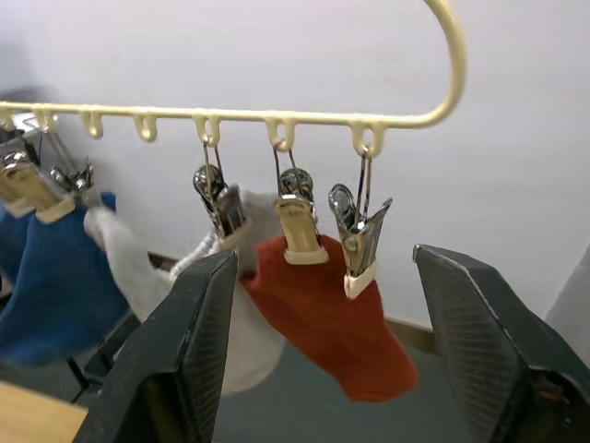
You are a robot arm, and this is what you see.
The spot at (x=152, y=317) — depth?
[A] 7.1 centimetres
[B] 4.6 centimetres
A
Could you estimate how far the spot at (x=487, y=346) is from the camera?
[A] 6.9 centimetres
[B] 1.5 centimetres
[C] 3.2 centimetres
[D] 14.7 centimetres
A
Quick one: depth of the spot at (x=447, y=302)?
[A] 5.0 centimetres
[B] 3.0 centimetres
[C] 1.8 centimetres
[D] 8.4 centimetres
D
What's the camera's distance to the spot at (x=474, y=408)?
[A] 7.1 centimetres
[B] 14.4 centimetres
A
